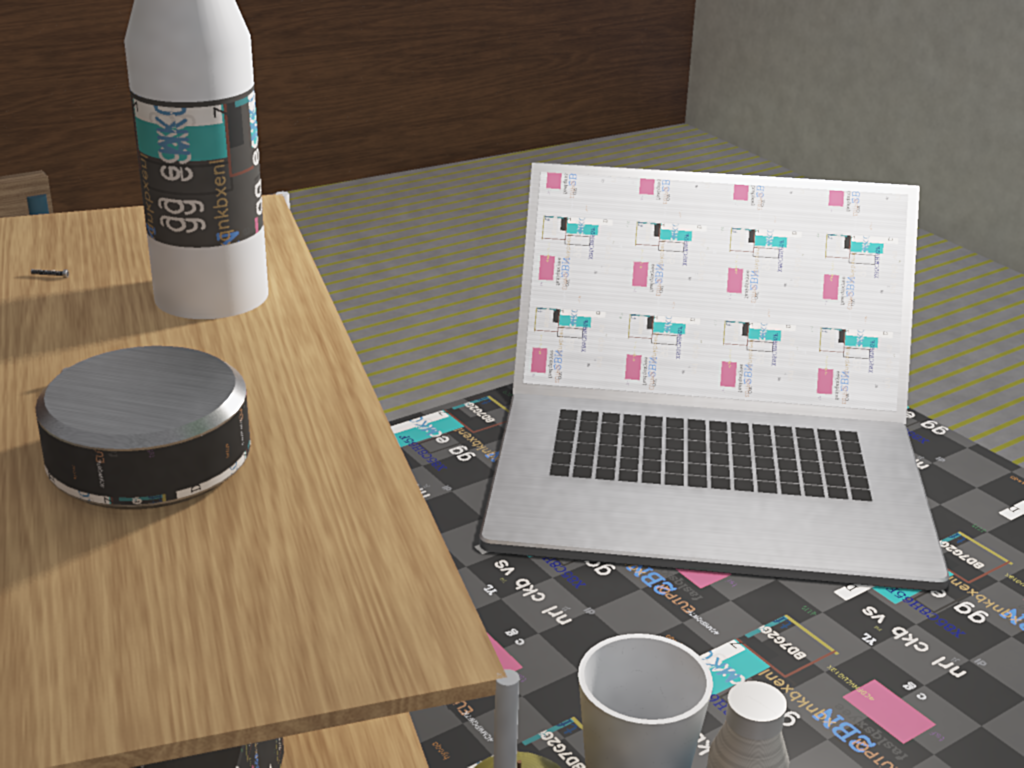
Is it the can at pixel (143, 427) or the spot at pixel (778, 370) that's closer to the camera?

The can at pixel (143, 427).

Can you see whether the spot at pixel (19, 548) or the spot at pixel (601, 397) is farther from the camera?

The spot at pixel (601, 397).

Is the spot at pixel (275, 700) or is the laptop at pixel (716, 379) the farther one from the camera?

The laptop at pixel (716, 379).

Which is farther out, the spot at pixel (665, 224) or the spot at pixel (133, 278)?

The spot at pixel (665, 224).

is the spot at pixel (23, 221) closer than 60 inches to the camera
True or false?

True.

